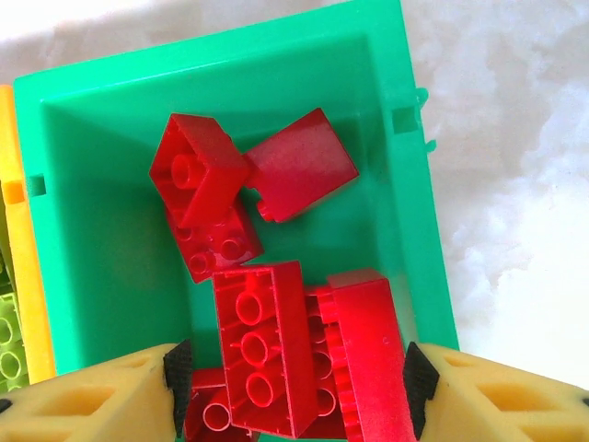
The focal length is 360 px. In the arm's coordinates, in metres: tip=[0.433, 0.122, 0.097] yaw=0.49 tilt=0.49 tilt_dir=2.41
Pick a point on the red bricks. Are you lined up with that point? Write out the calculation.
Red bricks: pixel (262, 359)
Going straight down, the gripper lands at: (321, 309)
Gap right in the picture ≈ -0.021 m
Gap up in the picture ≈ -0.015 m
Picture right, in the arm's axes = (cos(yaw), sin(yaw)) = (cos(0.49), sin(0.49)) = (0.882, 0.471)
Picture up, in the arm's axes = (-sin(yaw), cos(yaw)) = (-0.471, 0.882)
Move = gap right × picture right + gap up × picture up = -0.021 × (0.882, 0.471) + (-0.015) × (-0.471, 0.882) = (-0.011, -0.023) m
Goal = tip + move = (0.433, 0.122) + (-0.011, -0.023) = (0.422, 0.099) m
Length of the move = √((-0.011)² + (-0.023)²) = 0.025 m
Lined up (within 0.02 m)? 0.025 ≥ 0.02, so no
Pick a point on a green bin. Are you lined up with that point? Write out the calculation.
Green bin: pixel (92, 230)
Going straight down, the gripper lands at: (321, 309)
Gap right in the picture ≈ -0.074 m
Gap up in the picture ≈ 0.034 m
Picture right, in the arm's axes = (cos(yaw), sin(yaw)) = (cos(0.49), sin(0.49)) = (0.882, 0.471)
Picture up, in the arm's axes = (-sin(yaw), cos(yaw)) = (-0.471, 0.882)
Move = gap right × picture right + gap up × picture up = -0.074 × (0.882, 0.471) + 0.034 × (-0.471, 0.882) = (-0.081, -0.005) m
Goal = tip + move = (0.433, 0.122) + (-0.081, -0.005) = (0.352, 0.117) m
Length of the move = √((-0.081)² + (-0.005)²) = 0.081 m
Lined up (within 0.02 m)? 0.081 ≥ 0.02, so no
